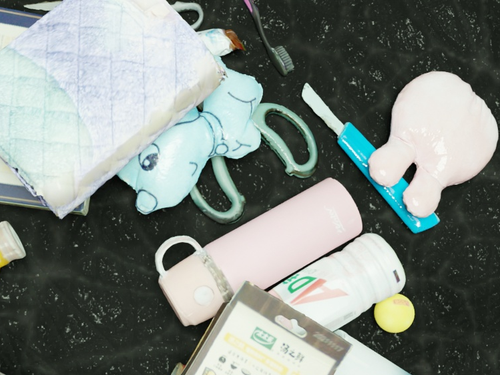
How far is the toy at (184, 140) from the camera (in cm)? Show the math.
Edges: (254, 78), (140, 213)
True span across the view ≈ 16.9 cm
Span in the image = √((254 − 140)² + (213 − 78)²) = 177 px
Focal length ≈ 610 px
Distance from the camera = focal length × true span ÷ span in the image = 610 × 16.9 ÷ 177 = 58.2 cm
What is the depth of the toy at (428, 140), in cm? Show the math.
Edges: (472, 89), (378, 184)
True span across the view ≈ 14.0 cm
Span in the image = √((472 − 378)² + (184 − 89)²) = 134 px
Distance from the camera = focal length × true span ÷ span in the image = 610 × 14.0 ÷ 134 = 63.7 cm
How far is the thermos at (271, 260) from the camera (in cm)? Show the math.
Edges: (162, 291), (352, 196)
True span across the view ≈ 20.6 cm
Span in the image = √((352 − 162)² + (291 − 196)²) = 212 px
Distance from the camera = focal length × true span ÷ span in the image = 610 × 20.6 ÷ 212 = 59.3 cm
